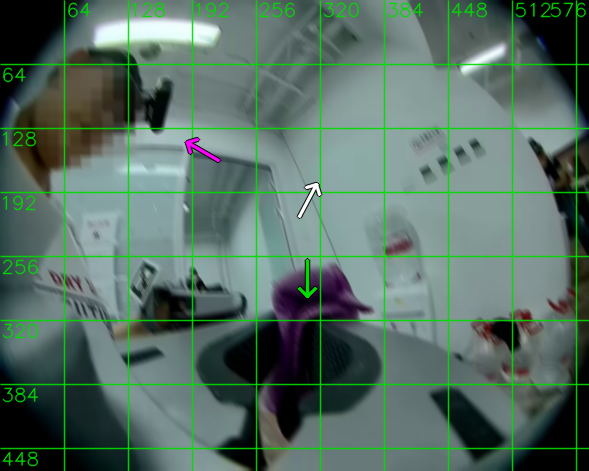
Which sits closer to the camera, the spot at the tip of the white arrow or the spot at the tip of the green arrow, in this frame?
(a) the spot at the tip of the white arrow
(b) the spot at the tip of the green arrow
(b) the spot at the tip of the green arrow
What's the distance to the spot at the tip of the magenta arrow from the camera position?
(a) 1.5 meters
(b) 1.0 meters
(b) 1.0 meters
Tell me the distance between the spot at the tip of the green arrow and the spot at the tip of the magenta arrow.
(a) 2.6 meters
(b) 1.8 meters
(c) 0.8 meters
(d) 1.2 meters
(b) 1.8 meters
